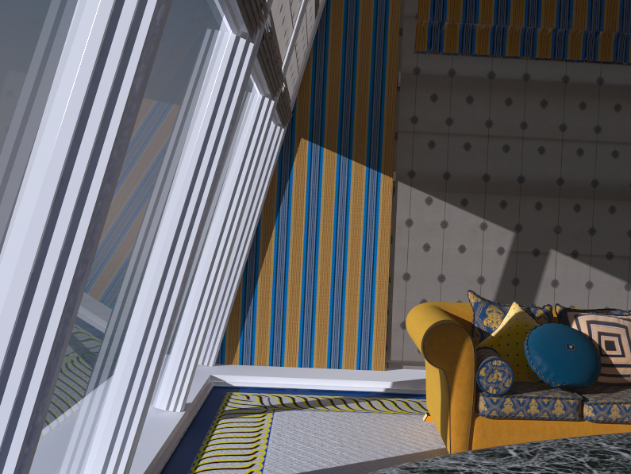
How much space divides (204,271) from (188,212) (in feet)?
5.08

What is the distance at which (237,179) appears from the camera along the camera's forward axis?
4590 millimetres

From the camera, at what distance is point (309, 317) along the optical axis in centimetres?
615

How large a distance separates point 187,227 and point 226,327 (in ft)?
10.4

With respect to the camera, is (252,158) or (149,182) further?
(149,182)

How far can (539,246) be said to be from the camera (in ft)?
20.2

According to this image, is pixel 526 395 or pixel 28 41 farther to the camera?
pixel 28 41

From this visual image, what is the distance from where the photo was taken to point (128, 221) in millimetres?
21835

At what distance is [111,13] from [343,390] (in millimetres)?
4542

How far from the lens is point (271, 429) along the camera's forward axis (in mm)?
4601

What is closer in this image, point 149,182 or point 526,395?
point 526,395

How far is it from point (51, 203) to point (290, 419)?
3.56 m

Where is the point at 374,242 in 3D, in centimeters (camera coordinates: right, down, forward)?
(51, 5, 613)

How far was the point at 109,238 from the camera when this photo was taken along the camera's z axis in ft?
71.4

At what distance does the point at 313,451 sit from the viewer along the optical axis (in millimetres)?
4206

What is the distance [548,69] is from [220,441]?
13.7 feet

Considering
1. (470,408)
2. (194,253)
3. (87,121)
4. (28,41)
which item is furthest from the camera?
(28,41)

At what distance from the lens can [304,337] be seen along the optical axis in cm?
615

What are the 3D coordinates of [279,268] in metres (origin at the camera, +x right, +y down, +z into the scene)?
(-0.31, 0.28, 6.13)

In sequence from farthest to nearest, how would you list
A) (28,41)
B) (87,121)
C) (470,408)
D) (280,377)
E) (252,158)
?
(28,41) > (280,377) > (252,158) > (470,408) > (87,121)

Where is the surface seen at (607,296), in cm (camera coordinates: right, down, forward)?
(259, 53, 617)

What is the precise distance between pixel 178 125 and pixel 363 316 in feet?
56.5

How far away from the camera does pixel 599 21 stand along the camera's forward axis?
5.95m
